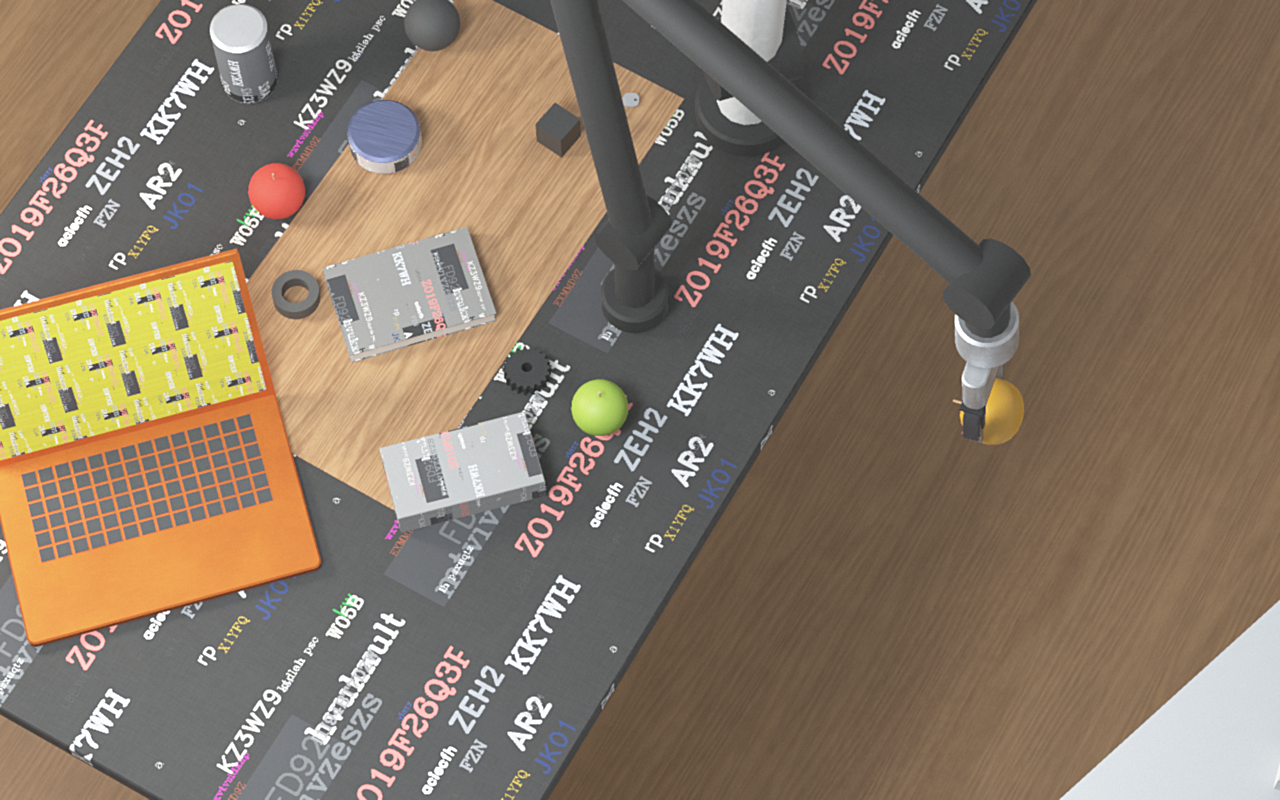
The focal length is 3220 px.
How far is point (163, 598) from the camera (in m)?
3.531
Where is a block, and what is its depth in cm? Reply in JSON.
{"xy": [558, 130], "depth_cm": 375.0}
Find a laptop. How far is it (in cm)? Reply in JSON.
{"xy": [143, 451], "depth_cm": 360.7}
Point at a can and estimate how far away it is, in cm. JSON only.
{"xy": [384, 136], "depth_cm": 375.4}
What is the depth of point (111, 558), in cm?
355.2
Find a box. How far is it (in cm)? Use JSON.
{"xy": [463, 472], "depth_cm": 356.3}
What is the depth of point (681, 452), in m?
3.616
